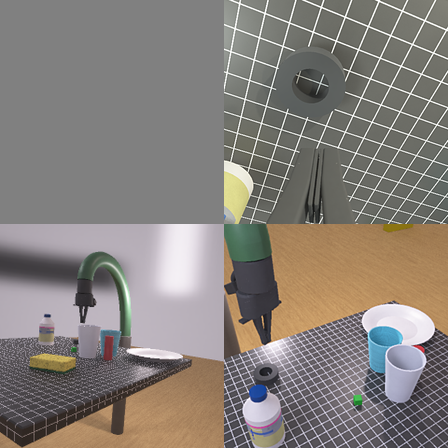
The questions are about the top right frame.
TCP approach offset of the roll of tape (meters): 0.091
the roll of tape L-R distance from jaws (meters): left by 0.020
